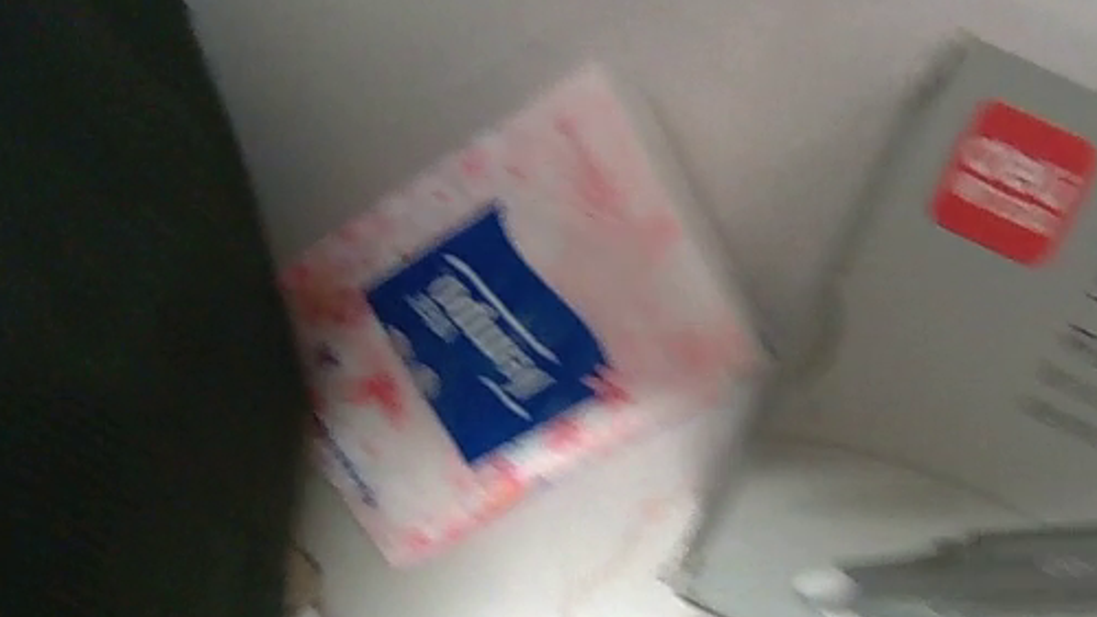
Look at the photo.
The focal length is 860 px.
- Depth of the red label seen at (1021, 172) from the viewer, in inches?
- Its depth is about 4.1in.
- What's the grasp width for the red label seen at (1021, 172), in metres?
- The red label seen at (1021, 172): about 0.016m.
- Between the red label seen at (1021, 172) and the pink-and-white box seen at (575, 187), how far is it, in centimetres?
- About 6.2cm apart.
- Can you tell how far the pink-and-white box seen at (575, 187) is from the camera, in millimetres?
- Roughly 129mm from the viewpoint.
